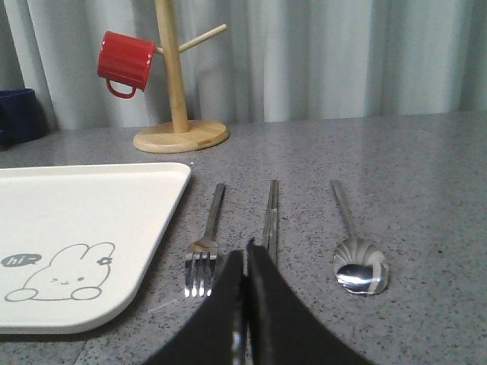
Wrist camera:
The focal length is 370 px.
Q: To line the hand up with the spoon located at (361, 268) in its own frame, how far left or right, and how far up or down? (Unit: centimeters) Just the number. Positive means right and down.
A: (+8.0, +8.3)
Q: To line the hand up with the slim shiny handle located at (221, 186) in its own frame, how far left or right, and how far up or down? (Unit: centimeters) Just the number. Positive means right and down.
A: (-2.8, +8.9)
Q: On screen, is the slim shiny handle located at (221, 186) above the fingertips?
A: yes
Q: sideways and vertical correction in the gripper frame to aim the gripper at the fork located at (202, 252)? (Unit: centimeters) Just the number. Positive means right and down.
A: (-3.3, +8.2)
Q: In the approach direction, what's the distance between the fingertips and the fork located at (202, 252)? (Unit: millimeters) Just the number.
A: 142
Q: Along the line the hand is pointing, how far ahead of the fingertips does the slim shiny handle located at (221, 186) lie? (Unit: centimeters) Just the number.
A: 28.8
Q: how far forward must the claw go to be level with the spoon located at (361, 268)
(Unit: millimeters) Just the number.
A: 125
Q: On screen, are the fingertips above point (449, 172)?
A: no
